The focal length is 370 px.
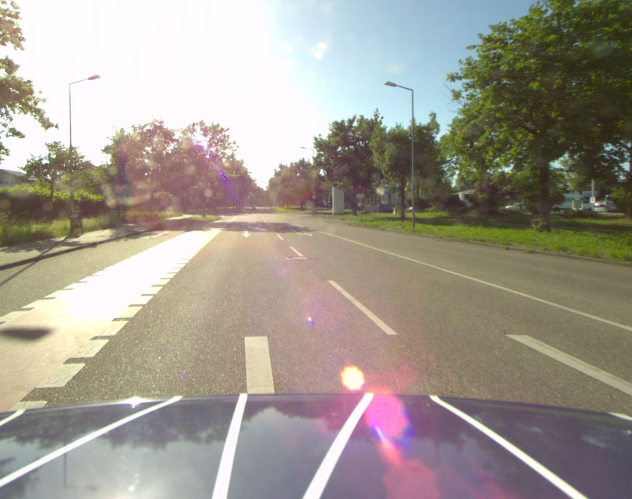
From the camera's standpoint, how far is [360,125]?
39.0 metres

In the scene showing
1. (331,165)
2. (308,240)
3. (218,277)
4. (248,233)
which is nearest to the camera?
(218,277)

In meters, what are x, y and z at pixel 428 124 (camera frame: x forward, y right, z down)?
(26.85, 7.43, -8.73)

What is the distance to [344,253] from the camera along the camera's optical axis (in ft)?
42.5

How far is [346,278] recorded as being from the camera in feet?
28.2

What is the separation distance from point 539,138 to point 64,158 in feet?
74.6

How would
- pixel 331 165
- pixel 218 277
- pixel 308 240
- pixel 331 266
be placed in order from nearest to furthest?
pixel 218 277 < pixel 331 266 < pixel 308 240 < pixel 331 165

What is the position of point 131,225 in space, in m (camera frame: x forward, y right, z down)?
(27.37, -14.89, -1.85)

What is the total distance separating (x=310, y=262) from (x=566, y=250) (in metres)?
8.51

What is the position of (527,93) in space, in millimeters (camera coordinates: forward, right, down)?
(14063, 7115, -5473)

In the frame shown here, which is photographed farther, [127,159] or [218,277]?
[127,159]

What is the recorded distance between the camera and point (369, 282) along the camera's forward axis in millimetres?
8393

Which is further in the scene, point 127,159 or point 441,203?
point 441,203

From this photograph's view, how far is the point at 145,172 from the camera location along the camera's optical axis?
126 feet

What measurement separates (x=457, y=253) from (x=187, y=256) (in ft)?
30.5

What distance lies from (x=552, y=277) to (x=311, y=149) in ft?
127

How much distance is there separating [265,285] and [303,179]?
6731cm

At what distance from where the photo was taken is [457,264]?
1152 cm

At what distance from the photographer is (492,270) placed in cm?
1062

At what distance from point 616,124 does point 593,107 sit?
0.81 m

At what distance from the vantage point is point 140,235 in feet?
67.7

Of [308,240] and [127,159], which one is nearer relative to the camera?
[308,240]

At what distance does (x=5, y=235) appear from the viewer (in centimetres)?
1300
